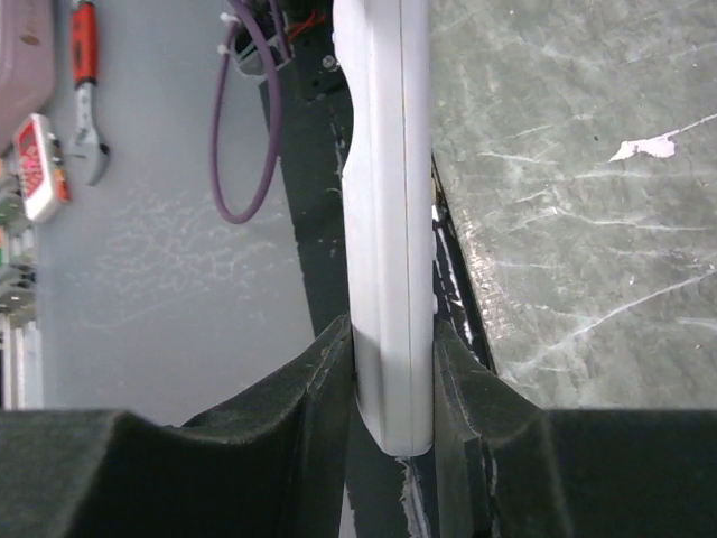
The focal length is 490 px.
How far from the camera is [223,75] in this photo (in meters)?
0.458

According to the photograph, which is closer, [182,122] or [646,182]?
[646,182]

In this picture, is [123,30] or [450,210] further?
[123,30]

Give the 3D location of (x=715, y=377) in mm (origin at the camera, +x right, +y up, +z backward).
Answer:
(177, -54, -222)

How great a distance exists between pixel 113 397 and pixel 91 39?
1.343 feet

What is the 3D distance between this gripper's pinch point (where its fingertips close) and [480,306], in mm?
162

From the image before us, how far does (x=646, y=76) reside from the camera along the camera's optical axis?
257mm

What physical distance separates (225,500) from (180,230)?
44.3cm

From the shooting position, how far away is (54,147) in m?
0.614

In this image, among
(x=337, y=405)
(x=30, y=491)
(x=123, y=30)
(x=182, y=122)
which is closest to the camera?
(x=30, y=491)

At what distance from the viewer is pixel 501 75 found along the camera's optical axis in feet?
1.014

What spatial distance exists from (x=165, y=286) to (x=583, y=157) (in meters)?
0.374

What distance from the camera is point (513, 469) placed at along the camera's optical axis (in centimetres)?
4.0

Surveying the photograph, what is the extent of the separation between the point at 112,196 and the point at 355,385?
488mm

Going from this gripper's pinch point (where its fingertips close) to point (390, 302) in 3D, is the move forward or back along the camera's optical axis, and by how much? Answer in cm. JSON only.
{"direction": "back", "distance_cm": 3.0}

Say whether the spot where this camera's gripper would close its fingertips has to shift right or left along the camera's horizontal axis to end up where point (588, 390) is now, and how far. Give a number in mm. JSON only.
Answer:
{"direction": "right", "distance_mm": 115}

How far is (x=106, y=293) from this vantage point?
52.1 cm

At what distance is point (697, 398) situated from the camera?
22.5 cm

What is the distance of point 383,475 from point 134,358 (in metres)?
0.284

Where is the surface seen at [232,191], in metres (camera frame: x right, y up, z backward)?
(-0.107, 0.067, -0.434)

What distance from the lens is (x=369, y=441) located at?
0.323 m

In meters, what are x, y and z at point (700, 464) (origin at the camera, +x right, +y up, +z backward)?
(0.022, -0.013, -0.029)

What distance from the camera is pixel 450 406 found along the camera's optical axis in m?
0.081

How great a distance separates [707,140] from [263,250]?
0.313 metres

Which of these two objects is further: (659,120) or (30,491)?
(659,120)

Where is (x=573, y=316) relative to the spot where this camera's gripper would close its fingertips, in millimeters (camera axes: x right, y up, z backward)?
(111, -9, -116)

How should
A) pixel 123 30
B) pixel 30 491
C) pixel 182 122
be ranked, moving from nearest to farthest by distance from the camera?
pixel 30 491, pixel 182 122, pixel 123 30
